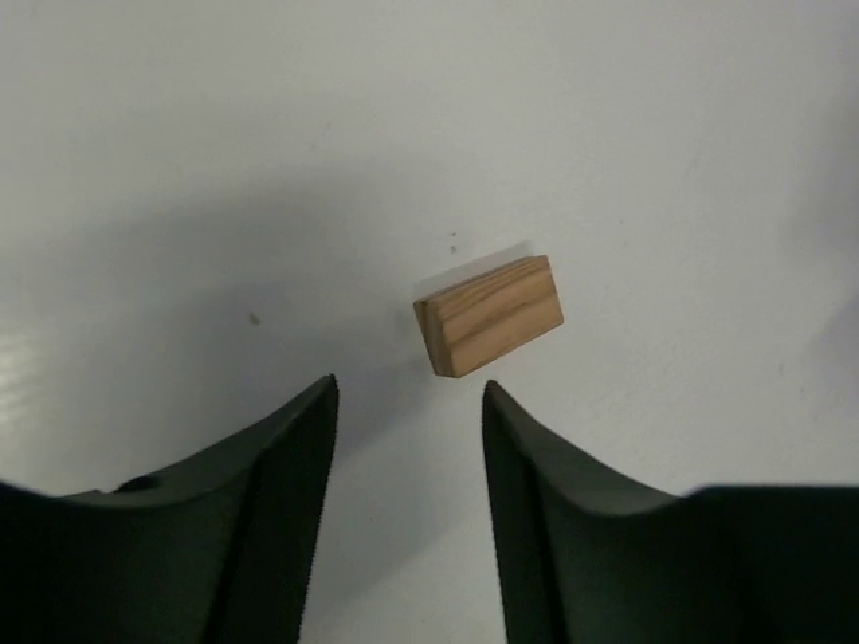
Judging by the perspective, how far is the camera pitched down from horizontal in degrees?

57

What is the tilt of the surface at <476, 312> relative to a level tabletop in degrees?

1

